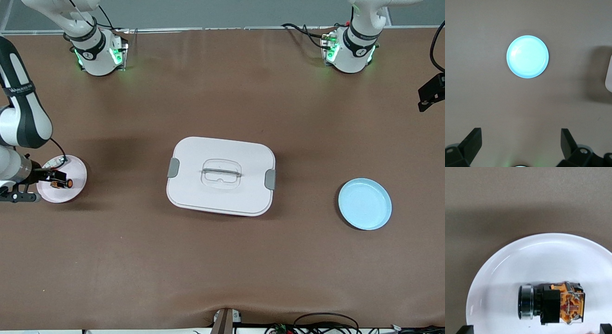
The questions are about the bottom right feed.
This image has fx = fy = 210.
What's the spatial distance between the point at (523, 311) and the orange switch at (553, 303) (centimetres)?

3.0

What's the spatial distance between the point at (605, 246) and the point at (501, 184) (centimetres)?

12.6

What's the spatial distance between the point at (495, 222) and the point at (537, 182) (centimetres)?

6.0

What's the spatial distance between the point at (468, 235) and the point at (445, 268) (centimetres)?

4.6

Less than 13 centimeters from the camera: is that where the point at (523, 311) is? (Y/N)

N

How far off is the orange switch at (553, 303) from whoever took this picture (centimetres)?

21.0

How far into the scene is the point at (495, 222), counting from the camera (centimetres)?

22.6

